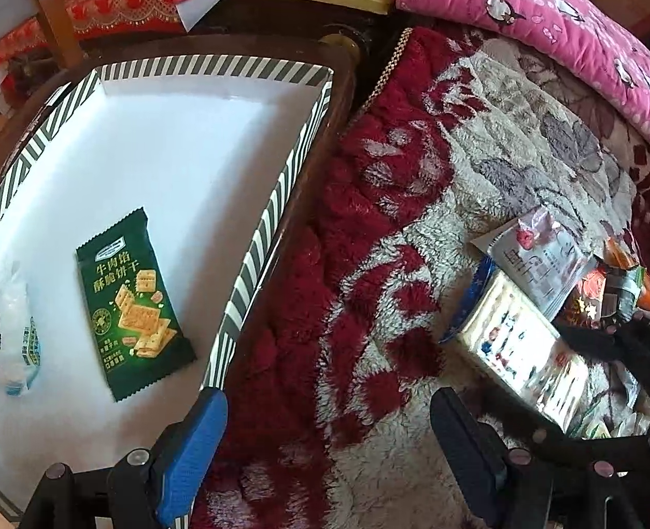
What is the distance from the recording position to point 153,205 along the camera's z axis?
0.580ft

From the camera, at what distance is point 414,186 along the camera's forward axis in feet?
0.70

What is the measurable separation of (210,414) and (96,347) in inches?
3.97

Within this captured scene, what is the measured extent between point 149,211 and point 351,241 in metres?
0.13

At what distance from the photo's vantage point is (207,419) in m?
0.09

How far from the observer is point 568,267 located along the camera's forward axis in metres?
0.17

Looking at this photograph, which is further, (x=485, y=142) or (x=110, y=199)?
(x=485, y=142)

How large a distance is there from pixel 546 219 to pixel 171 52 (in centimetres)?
37.7

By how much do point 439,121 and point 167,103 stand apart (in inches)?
9.25

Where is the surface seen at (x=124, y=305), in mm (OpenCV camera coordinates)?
(-104, 18, 140)

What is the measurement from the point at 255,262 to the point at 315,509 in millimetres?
134

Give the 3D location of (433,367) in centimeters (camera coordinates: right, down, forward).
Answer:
(6.2, 5.8, 16.8)

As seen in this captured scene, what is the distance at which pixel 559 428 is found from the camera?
0.458ft

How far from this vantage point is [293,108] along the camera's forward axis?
21.2 cm

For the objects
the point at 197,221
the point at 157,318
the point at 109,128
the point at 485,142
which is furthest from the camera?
the point at 485,142

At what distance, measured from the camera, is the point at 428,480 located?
14.0 centimetres

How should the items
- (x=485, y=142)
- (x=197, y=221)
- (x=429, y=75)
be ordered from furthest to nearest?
(x=429, y=75) → (x=485, y=142) → (x=197, y=221)

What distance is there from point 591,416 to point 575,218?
0.592 feet

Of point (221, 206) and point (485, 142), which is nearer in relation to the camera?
point (221, 206)

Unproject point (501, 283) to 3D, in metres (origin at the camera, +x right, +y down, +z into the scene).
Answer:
(0.101, 0.008, 0.163)

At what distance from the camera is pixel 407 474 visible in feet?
0.47

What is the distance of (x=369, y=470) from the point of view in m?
0.14

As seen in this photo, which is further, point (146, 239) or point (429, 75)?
point (429, 75)
